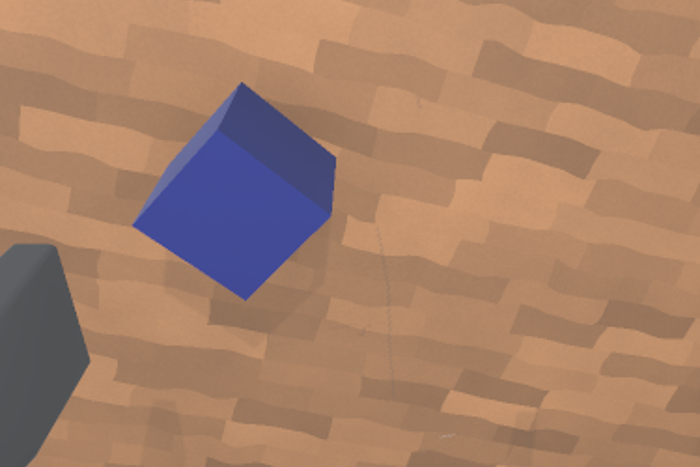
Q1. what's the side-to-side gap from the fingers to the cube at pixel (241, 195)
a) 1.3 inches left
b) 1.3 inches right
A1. a

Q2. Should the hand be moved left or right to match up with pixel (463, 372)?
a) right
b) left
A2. a

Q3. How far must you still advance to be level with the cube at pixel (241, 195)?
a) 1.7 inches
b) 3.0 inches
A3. a

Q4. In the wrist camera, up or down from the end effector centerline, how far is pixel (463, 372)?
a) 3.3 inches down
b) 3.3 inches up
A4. a

